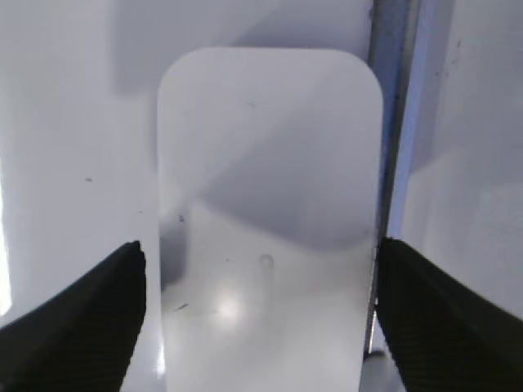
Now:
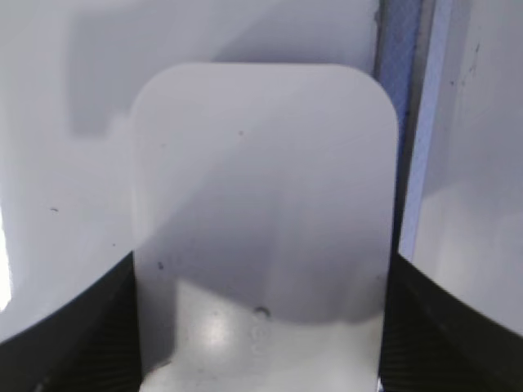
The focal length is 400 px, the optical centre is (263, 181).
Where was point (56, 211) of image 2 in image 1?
[88, 178]
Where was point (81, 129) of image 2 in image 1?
[113, 106]
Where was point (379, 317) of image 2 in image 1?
[368, 264]
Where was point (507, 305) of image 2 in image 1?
[488, 278]
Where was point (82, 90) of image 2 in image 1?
[115, 72]
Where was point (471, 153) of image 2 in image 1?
[454, 136]
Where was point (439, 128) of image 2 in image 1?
[425, 114]
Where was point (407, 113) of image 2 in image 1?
[396, 97]
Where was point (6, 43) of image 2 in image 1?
[52, 30]
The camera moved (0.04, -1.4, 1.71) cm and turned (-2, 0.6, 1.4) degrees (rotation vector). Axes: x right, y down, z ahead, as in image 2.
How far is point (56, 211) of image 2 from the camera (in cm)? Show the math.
In image 1: (88, 178)
Lens distortion: small
With the camera's turn undone = (88, 178) rotated by (2, -0.6, -1.4) degrees = (83, 168)
Parallax in y = 168 - 211 = -43 px
Pixels from centre = 168 - 181 = -13 px
Depth = (focal length · move down - pixels from centre · move ahead) / parallax = (400 · (-1.4) - (-13) · 1.71) / (-43) = (-560 - (-22.23)) / (-43) = -537.77 / (-43) = 12.5 cm
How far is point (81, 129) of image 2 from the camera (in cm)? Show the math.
In image 1: (113, 106)
Lens distortion: small
With the camera's turn undone = (113, 106) rotated by (2, -0.6, -1.4) degrees = (105, 95)
Parallax in y = 95 - 129 = -34 px
Pixels from centre = 95 - 181 = -86 px
Depth = (focal length · move down - pixels from centre · move ahead) / parallax = (400 · (-1.4) - (-86) · 1.71) / (-34) = (-560 - (-147.06)) / (-34) = -412.94 / (-34) = 12.1 cm
